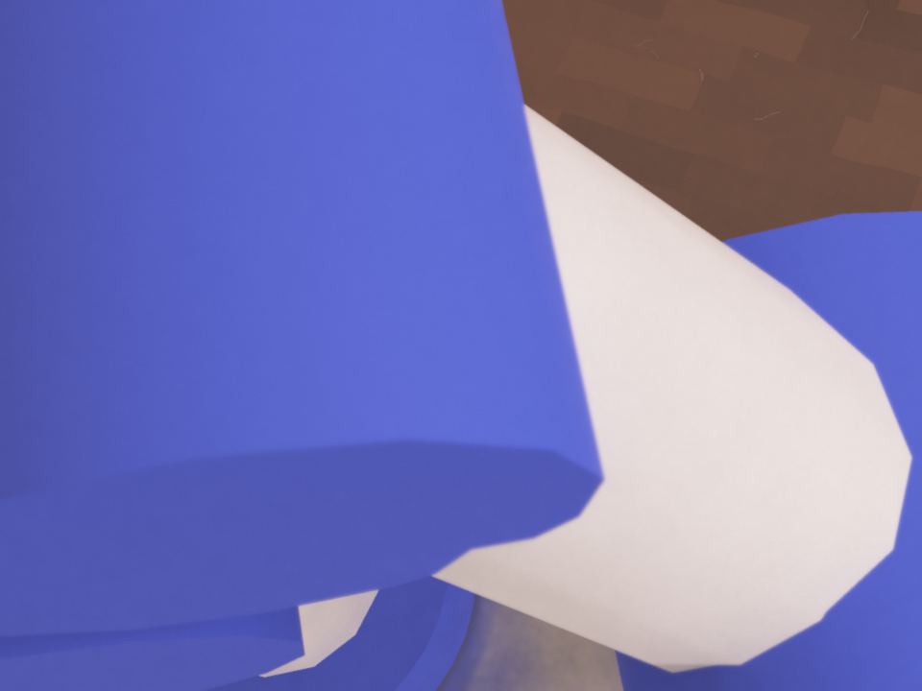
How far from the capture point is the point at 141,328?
0.399 ft

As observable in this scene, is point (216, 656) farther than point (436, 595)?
No

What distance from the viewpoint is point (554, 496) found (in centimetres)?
15.8

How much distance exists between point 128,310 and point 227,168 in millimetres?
17

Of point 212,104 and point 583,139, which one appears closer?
point 212,104

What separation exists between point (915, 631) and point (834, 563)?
0.016m

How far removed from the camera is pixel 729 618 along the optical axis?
204 mm

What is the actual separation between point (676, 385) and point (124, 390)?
85 millimetres

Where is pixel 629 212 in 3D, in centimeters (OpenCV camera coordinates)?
(2.3, -1.8, 18.3)

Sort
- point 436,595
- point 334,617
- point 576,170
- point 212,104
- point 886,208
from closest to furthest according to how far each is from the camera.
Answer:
point 212,104 → point 576,170 → point 334,617 → point 436,595 → point 886,208

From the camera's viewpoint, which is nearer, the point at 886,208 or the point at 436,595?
the point at 436,595

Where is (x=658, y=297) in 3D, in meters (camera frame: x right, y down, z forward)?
(0.026, -0.006, 0.179)

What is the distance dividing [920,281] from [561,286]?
92 mm

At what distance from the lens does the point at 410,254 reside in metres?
0.133

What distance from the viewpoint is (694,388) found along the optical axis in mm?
183

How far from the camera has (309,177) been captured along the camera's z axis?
0.131 meters

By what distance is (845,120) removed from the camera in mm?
459

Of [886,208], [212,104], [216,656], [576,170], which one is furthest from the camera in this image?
[886,208]

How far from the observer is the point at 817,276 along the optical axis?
0.224 metres

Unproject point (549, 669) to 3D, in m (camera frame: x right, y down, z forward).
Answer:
(0.028, 0.101, 0.417)

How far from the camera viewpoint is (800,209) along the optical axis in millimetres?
452

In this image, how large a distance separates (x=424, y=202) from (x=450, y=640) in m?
0.282
